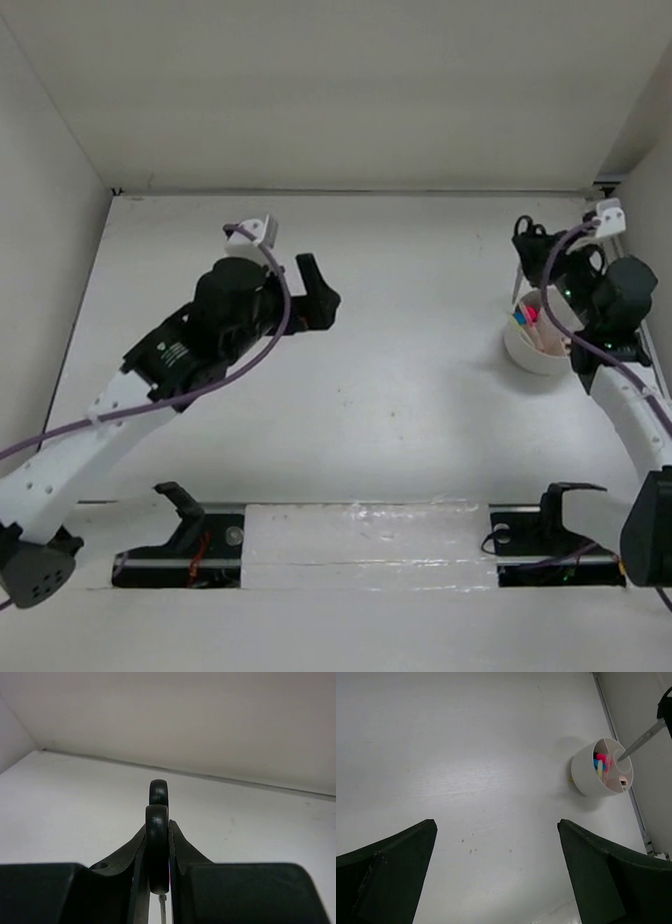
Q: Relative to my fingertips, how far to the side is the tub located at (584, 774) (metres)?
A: Something like 0.205 metres to the right.
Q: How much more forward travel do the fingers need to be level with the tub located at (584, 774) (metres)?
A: I'd say 0.291 metres.
